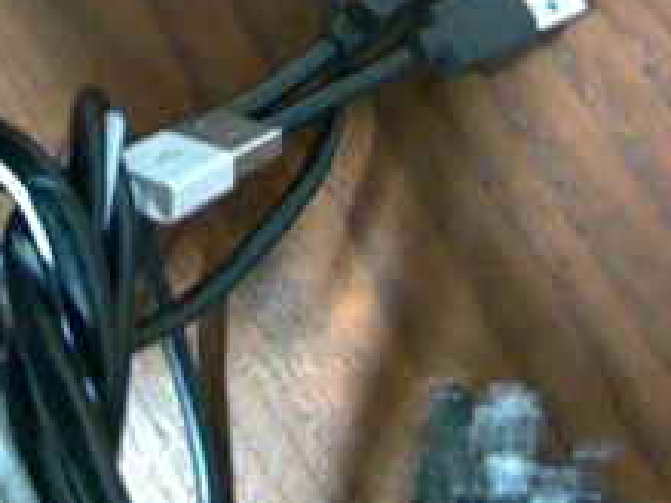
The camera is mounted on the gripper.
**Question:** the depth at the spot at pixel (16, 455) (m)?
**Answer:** 0.113

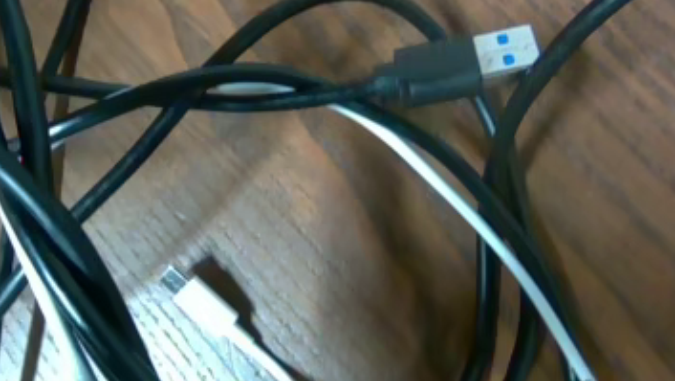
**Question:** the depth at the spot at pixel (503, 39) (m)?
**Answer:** 0.155

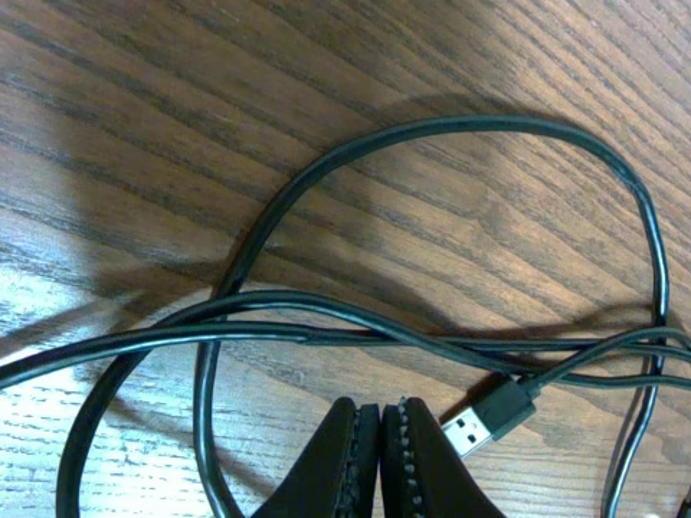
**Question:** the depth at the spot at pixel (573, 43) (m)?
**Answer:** 0.136

